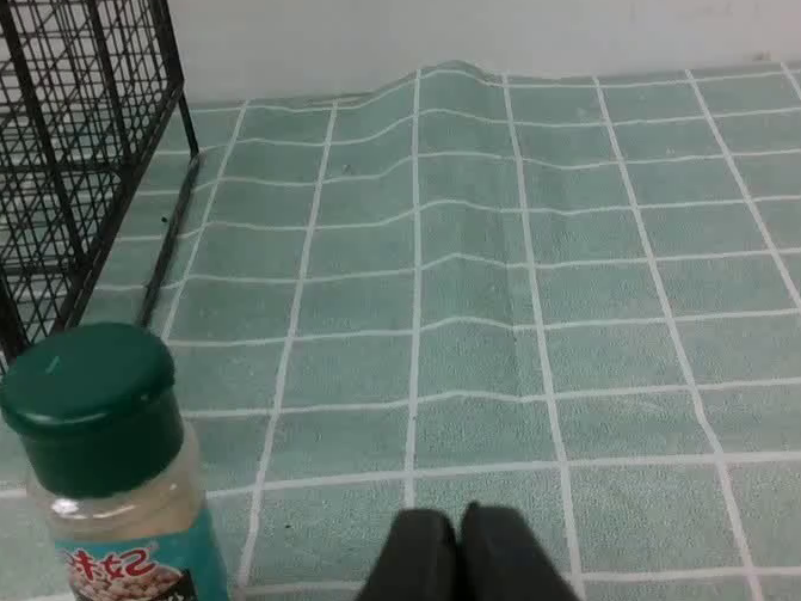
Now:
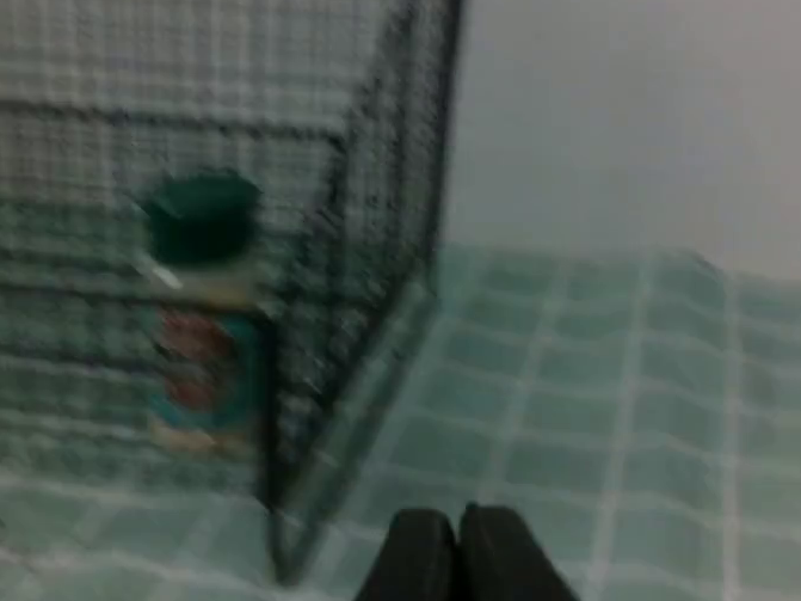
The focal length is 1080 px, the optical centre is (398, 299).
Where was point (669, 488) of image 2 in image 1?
[475, 304]
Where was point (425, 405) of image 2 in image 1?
[212, 270]
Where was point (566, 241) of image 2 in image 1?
[338, 74]
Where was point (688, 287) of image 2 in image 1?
[469, 100]
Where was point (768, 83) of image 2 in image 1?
out of view
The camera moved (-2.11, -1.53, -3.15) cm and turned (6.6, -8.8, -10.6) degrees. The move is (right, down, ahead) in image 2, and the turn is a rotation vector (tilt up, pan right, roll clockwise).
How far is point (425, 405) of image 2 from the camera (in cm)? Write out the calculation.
In image 1: (212, 270)
Lens distortion: small
With the camera's turn undone = (212, 270) rotated by (-6.6, 8.8, 10.6) degrees = (376, 376)
Parallax in x = 376 - 425 = -49 px
Pixels from centre = 376 - 398 = -22 px
Depth = (focal length × move right - pixels from centre × move ahead) / parallax = (1080 × (-2.11) - (-22) × (-3.15)) / (-49) = (-2278.8 - 69.3) / (-49) = -2348.1 / (-49) = 47.9 cm
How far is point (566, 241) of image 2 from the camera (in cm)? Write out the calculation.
In image 1: (338, 74)
Lens distortion: small
With the camera's turn undone = (338, 74) rotated by (-6.6, 8.8, 10.6) degrees = (534, 208)
Parallax in y = 208 - 241 = -33 px
Pixels from centre = 208 - 299 = -91 px
Depth = (focal length × move down - pixels from centre × move ahead) / parallax = (1080 × (-1.53) - (-91) × (-3.15)) / (-33) = (-1652.4 - 286.65) / (-33) = -1939.05 / (-33) = 58.8 cm
